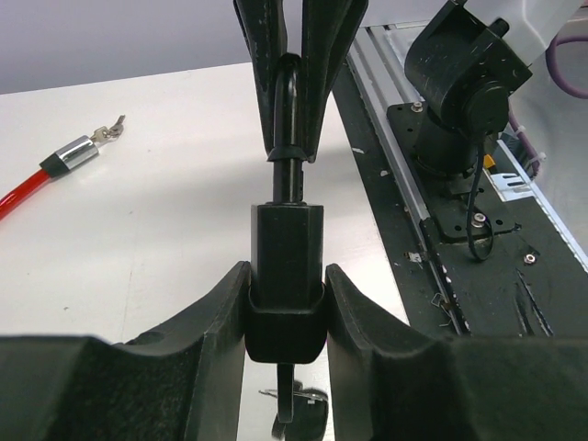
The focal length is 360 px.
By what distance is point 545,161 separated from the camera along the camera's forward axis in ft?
1.26

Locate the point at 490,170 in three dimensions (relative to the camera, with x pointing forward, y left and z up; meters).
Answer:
(0.387, -0.212, 0.060)

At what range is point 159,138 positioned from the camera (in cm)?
44.1

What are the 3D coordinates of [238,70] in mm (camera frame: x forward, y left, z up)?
(521, 85, 227)

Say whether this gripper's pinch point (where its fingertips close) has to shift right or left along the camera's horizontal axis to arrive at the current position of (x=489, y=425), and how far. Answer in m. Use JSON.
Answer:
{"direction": "right", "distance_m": 0.021}

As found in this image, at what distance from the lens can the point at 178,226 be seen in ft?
1.18

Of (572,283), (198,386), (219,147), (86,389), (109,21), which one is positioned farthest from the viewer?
(109,21)

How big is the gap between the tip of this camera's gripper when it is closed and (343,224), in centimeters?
20.9

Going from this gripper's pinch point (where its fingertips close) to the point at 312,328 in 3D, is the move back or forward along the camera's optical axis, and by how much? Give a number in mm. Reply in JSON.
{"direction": "back", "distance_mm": 43}

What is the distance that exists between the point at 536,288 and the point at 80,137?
49.8cm

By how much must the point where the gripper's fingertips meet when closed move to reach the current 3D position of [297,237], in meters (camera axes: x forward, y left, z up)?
(-0.041, -0.004, 0.015)

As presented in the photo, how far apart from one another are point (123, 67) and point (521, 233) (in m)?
0.59

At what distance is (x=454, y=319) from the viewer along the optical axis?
307 millimetres

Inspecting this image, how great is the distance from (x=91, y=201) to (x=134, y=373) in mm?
398

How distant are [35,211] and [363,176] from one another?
14.25 inches

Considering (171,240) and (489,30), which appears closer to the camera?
(489,30)

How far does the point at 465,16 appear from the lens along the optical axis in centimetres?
27.0

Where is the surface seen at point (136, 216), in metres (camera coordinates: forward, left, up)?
(0.371, 0.166, 0.010)

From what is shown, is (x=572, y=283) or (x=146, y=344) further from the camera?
(x=572, y=283)

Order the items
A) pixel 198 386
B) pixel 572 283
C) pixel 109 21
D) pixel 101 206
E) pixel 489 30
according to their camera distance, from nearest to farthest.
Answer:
pixel 198 386, pixel 489 30, pixel 572 283, pixel 101 206, pixel 109 21

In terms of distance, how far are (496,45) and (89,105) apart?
1.616 ft

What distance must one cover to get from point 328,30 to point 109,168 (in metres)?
0.38

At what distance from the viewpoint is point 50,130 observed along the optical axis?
46.1 centimetres

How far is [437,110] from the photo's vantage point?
290 mm

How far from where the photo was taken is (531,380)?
1.28 inches

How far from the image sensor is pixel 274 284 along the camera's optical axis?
0.351 feet

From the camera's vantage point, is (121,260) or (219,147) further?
(219,147)
